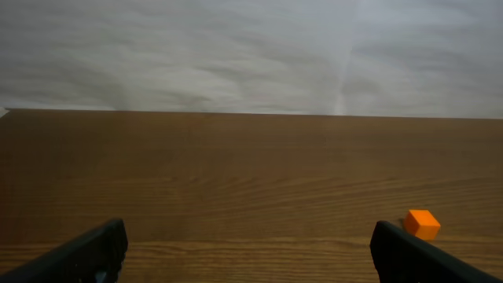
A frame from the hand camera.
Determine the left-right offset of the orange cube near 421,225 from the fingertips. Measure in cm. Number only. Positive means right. 20.9
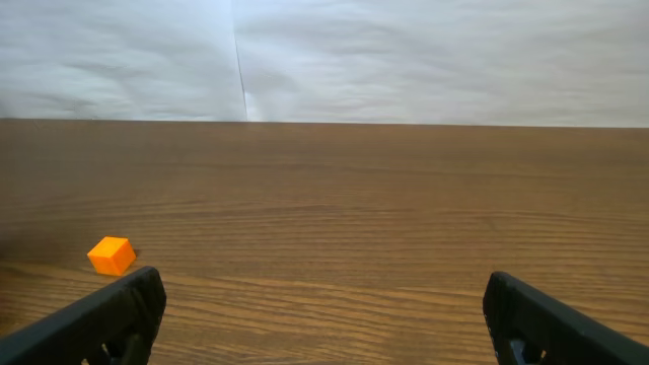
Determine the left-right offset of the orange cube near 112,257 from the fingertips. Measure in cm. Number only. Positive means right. -21.4
